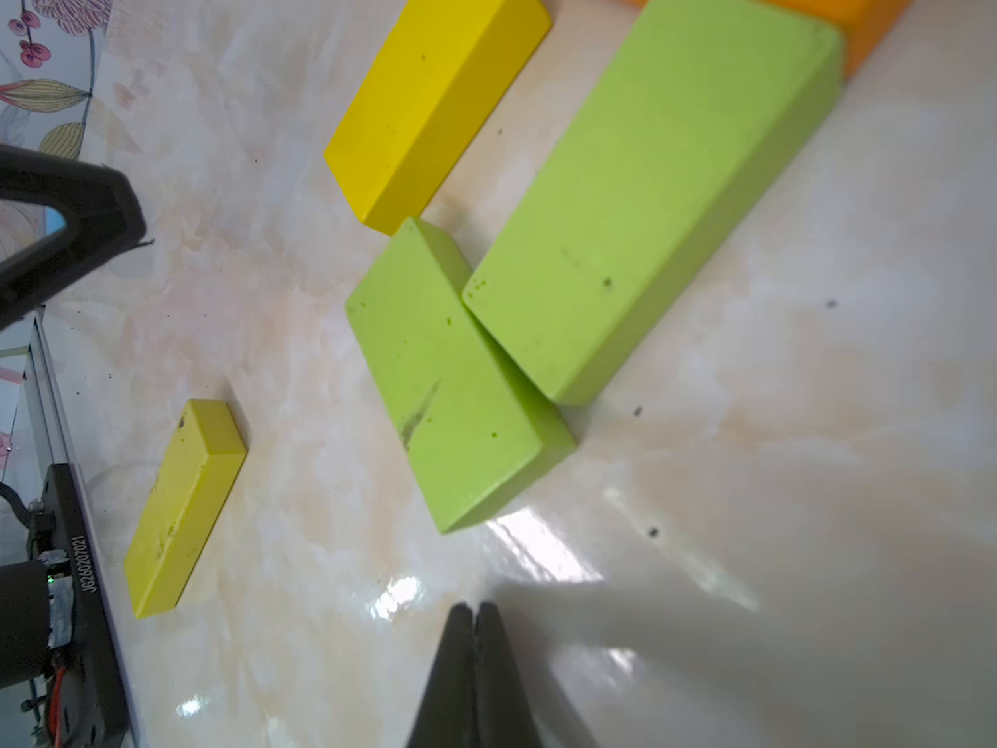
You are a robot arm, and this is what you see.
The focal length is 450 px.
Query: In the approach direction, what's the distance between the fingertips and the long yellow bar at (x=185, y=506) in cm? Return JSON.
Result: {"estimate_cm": 6.6}
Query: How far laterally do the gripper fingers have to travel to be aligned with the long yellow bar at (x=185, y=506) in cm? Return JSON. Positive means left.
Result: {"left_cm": 11.2}
